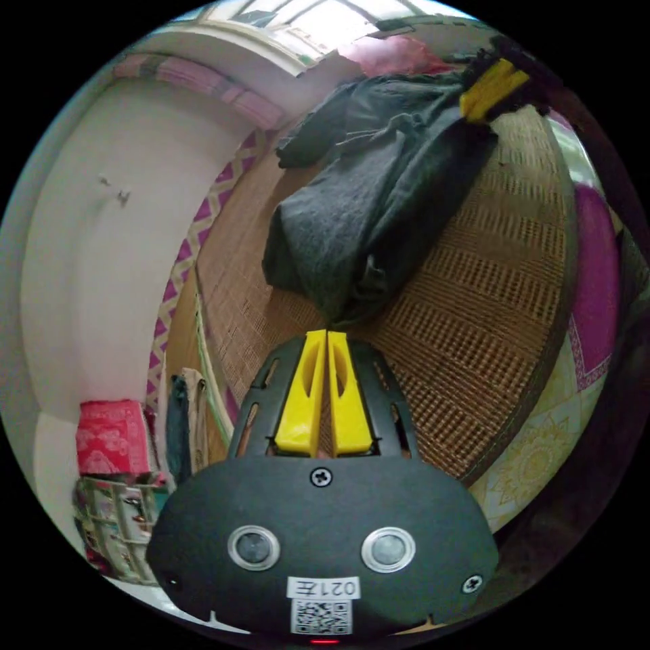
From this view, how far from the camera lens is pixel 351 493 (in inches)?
1.64

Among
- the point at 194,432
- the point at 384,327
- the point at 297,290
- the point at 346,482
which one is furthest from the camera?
the point at 194,432

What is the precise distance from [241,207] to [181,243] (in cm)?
107.5

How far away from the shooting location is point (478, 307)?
0.472 feet

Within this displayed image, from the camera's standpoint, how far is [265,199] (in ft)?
1.94

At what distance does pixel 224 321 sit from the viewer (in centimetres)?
50.7

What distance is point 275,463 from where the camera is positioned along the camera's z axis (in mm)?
49

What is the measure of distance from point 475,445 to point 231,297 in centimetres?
60.3

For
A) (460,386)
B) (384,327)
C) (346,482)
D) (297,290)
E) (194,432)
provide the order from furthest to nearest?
(194,432)
(297,290)
(384,327)
(460,386)
(346,482)

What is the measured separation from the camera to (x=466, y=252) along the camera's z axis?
0.516 ft

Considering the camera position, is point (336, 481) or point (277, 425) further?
point (277, 425)

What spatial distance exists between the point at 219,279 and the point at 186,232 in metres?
1.33

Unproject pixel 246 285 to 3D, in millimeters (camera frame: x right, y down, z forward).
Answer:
(-212, -117, 461)

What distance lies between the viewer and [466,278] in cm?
15.5

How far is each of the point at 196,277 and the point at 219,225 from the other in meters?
0.40

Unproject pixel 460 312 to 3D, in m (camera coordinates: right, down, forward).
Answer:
(0.124, -0.017, 0.155)

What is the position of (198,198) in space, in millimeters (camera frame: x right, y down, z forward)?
(-1201, -1217, 1254)

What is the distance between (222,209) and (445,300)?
74.33 inches

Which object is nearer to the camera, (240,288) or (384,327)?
(384,327)

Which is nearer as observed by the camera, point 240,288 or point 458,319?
point 458,319

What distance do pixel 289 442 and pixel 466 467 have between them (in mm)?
171

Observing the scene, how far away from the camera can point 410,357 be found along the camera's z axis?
178 mm

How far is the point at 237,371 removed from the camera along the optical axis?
0.39 meters
